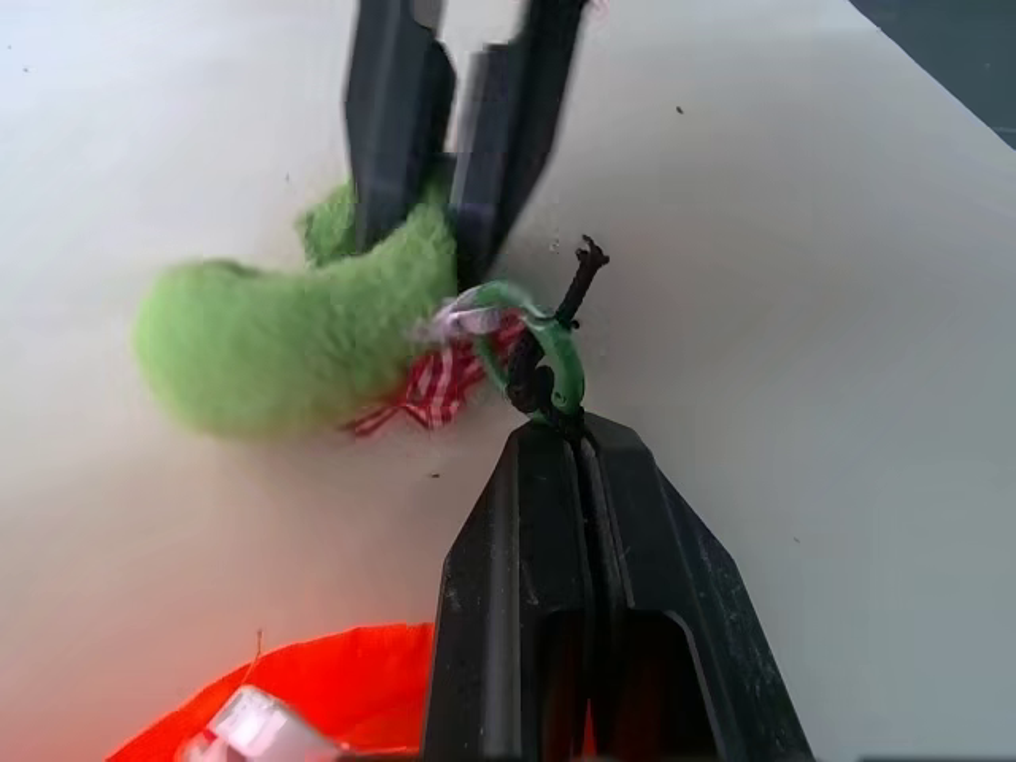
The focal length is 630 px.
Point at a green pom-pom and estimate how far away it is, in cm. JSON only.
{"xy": [248, 353], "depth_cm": 8.7}
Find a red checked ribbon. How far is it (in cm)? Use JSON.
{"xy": [442, 377], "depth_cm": 10.6}
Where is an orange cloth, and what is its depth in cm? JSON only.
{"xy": [354, 683], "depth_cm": 8.4}
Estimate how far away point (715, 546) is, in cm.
6.8
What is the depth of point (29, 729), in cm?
8.7
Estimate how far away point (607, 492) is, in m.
0.07
